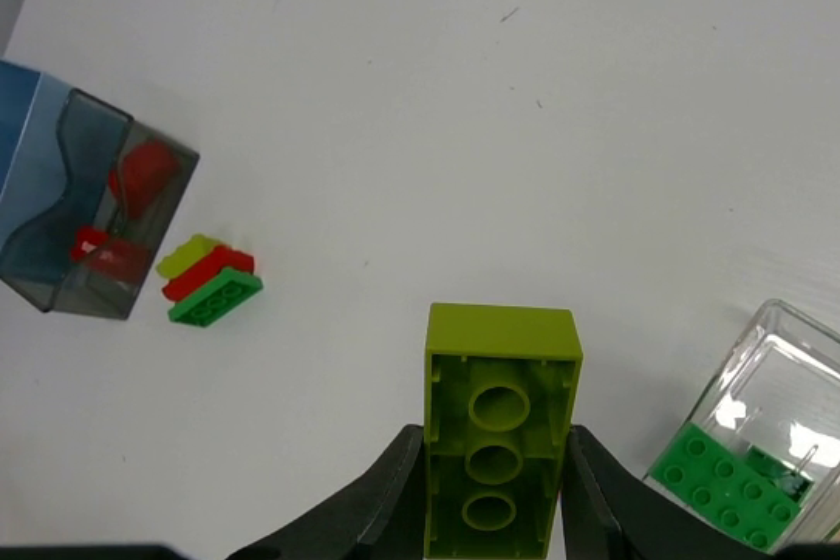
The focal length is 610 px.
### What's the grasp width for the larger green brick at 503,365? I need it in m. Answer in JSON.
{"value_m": 0.030}

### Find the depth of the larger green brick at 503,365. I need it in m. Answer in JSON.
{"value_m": 0.129}

